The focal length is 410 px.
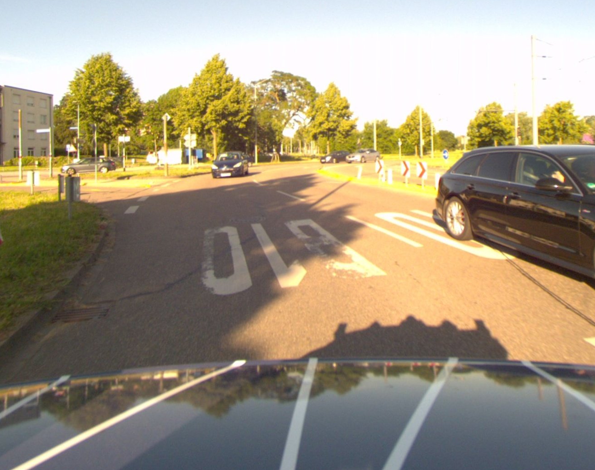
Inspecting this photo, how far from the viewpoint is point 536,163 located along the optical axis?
532cm

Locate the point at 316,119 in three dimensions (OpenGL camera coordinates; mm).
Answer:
(2848, 16515, -57617)

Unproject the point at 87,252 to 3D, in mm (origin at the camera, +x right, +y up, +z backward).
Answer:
(-3278, -239, -6846)

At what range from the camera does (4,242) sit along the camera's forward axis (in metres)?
7.36

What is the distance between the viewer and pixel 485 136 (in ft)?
241

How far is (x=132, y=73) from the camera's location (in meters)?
41.5

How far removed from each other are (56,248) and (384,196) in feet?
28.8

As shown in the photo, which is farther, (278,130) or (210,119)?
(278,130)

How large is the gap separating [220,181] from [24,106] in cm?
6100

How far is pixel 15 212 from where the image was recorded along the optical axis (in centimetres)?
1125

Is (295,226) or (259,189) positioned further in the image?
(259,189)

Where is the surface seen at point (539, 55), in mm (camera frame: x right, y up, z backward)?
(16550, 12062, -25744)

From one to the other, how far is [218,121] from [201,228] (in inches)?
1396

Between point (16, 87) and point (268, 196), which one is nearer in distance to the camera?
point (268, 196)

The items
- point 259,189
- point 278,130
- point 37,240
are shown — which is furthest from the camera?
point 278,130

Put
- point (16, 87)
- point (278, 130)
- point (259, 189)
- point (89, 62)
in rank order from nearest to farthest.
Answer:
point (259, 189) < point (89, 62) < point (278, 130) < point (16, 87)

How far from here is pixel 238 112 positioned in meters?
45.1

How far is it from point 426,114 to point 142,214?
7014cm

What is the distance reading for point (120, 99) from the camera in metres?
42.6

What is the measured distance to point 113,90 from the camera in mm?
40521

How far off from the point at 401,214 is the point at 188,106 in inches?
1549

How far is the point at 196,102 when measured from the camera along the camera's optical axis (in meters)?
41.5

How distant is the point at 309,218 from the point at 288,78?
58045mm
